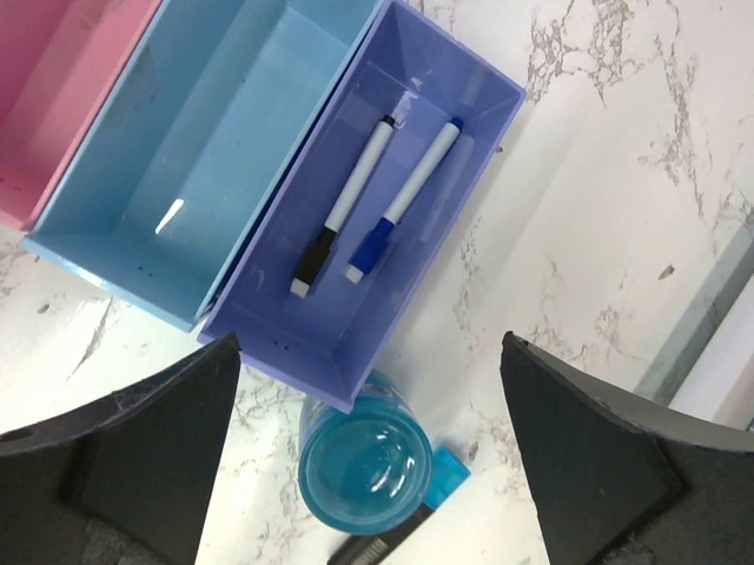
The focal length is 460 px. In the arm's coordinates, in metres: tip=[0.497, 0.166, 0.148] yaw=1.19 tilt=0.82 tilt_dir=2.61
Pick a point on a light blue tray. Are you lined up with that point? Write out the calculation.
Light blue tray: pixel (224, 87)
Spot straight below the gripper: (338, 306)
Offset right in the picture ≈ -0.062 m
Offset up in the picture ≈ 0.124 m
Picture right, in the arm's axes = (cos(yaw), sin(yaw)) = (cos(1.19), sin(1.19)) = (0.372, 0.928)
Picture up, in the arm's axes = (-sin(yaw), cos(yaw)) = (-0.928, 0.372)
Move = offset right × picture right + offset up × picture up = -0.062 × (0.372, 0.928) + 0.124 × (-0.928, 0.372) = (-0.138, -0.011) m
Goal = tip + move = (0.497, 0.166) + (-0.138, -0.011) = (0.359, 0.155) m
Length of the move = √((-0.138)² + (-0.011)²) = 0.138 m
Lined up (within 0.02 m)? 0.138 ≥ 0.02, so no
